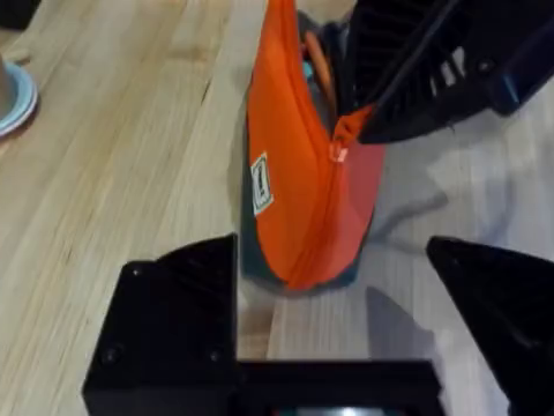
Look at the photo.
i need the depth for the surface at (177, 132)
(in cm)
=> 34.0 centimeters
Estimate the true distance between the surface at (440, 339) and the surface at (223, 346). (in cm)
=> 21.8 centimeters
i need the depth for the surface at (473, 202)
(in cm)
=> 33.9 centimeters
